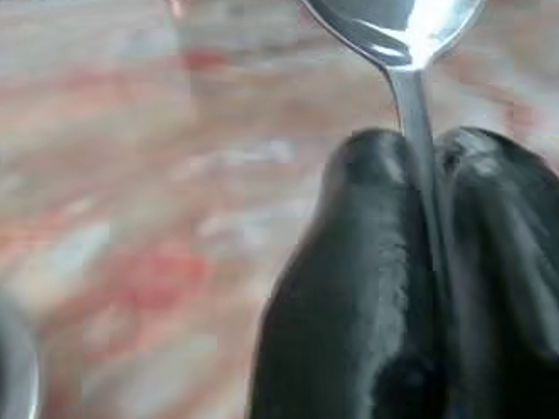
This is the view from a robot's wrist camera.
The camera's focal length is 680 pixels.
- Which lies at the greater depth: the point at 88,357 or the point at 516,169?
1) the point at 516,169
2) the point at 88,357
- 2
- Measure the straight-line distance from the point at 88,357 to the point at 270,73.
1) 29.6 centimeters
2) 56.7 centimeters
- 1
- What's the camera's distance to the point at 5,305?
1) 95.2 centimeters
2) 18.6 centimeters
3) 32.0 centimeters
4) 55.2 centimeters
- 2
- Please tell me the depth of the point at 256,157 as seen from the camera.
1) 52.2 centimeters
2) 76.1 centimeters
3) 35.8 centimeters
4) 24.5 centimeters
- 3
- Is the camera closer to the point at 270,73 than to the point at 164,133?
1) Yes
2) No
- 2
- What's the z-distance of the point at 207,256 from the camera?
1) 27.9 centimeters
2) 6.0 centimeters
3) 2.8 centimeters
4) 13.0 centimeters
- 1
